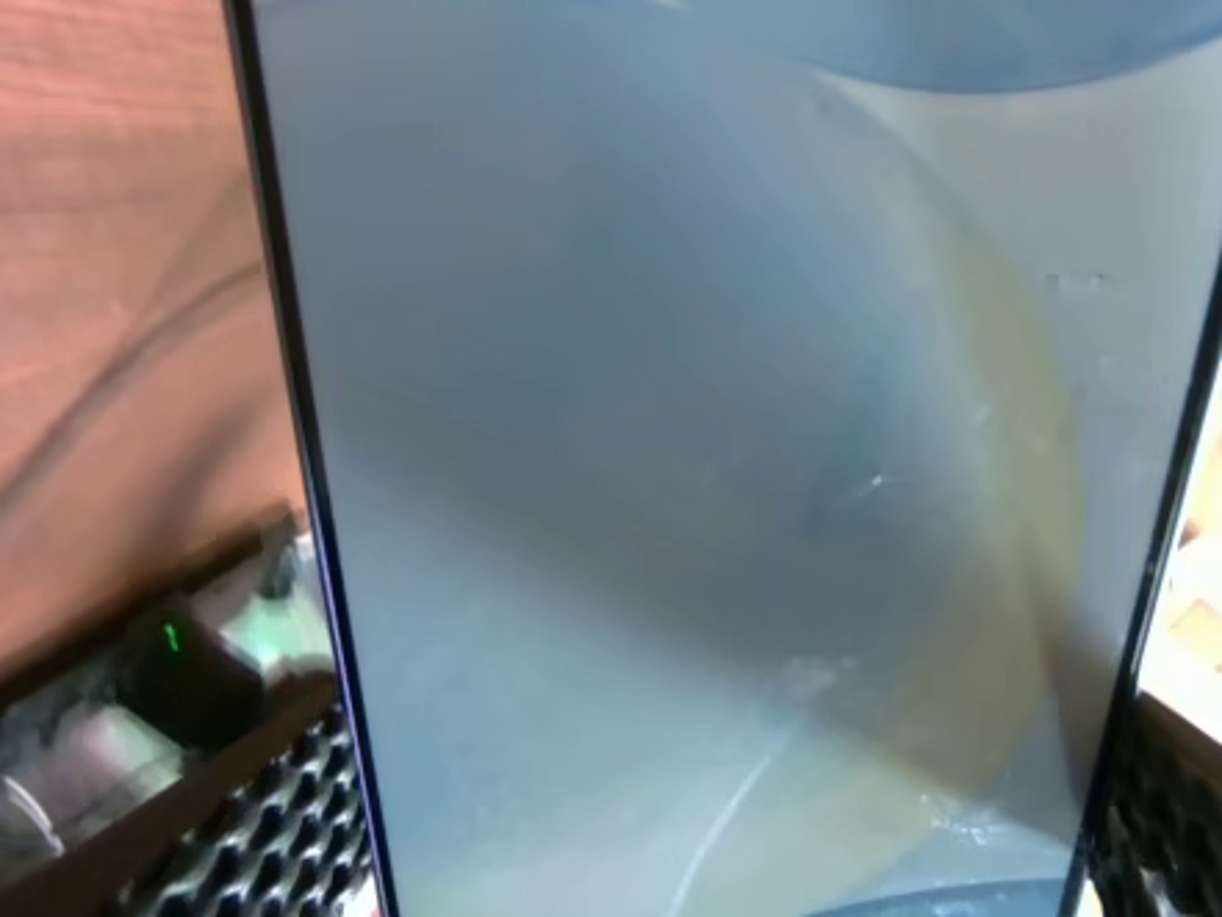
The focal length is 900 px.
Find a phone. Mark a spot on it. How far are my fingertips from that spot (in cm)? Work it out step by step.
Where the fingertips would meet: pixel (697, 738), depth: about 9.5 cm
Phone: pixel (763, 200), depth: about 6.8 cm
Forward = object depth - fingertip depth = 6.8 - 9.5 = -2.7 cm
Right of the fingertips: about 0.5 cm
Down from the fingertips: about -5.0 cm
Straight-line distance = sqrt(forward^2 + right^2 + down^2) = sqrt((-2.7)^2 + 0.5^2 + (-5.0)^2) = 5.7 cm
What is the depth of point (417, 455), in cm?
7.6
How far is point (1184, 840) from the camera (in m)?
0.07
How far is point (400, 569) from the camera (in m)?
0.08
